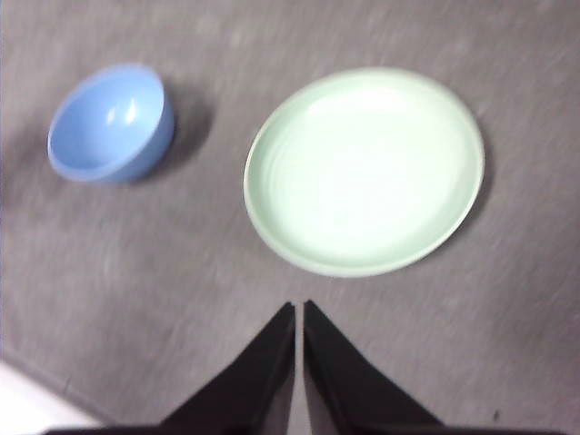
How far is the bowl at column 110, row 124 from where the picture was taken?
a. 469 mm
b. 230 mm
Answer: a
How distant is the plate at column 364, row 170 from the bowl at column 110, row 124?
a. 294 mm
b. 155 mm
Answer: a
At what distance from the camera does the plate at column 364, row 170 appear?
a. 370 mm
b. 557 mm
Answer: a
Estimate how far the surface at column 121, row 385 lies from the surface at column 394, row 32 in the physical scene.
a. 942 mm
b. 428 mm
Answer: b
